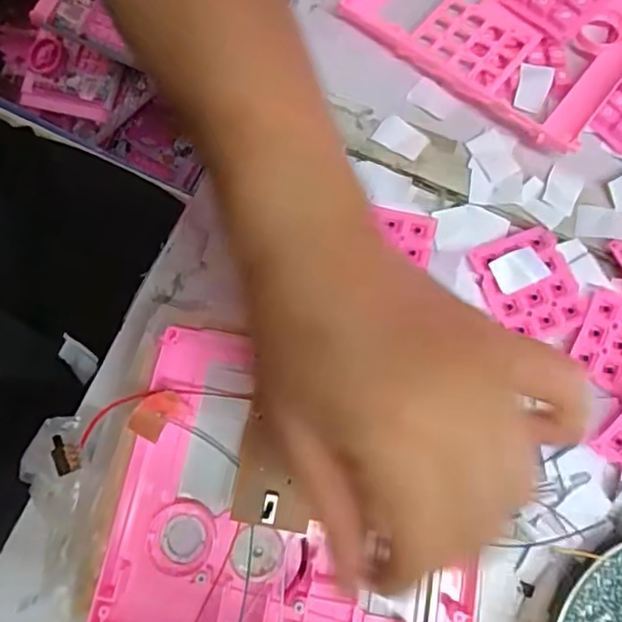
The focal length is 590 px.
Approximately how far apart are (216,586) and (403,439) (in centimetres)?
16.5

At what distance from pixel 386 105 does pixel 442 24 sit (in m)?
0.07

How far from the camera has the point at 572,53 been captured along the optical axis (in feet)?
1.10

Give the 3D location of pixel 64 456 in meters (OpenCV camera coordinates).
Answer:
(-0.112, 0.065, 0.283)

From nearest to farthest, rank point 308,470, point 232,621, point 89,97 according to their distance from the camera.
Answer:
1. point 308,470
2. point 232,621
3. point 89,97

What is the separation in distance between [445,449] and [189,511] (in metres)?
0.17

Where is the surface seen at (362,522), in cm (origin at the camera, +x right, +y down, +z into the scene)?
(1.6, 6.3, 18.3)

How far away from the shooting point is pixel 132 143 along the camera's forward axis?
0.76 meters

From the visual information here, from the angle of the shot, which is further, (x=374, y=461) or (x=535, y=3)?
(x=535, y=3)

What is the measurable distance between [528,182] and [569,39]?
91mm

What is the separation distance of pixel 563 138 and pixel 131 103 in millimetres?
562

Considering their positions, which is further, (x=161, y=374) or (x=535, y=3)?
(x=535, y=3)

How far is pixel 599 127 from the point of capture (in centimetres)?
32.9

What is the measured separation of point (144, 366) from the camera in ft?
0.97

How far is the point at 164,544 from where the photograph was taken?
0.28 m

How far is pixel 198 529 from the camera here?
287 millimetres

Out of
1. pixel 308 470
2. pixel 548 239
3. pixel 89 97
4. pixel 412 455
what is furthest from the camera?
pixel 89 97

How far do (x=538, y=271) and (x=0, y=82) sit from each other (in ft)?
2.57

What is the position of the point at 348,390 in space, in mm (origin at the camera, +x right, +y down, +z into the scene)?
(10, 21, 161)

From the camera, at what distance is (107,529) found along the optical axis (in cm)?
28.1

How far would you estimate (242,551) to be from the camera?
0.926ft

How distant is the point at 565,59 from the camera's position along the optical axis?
0.34 meters

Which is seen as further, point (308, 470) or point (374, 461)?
point (308, 470)
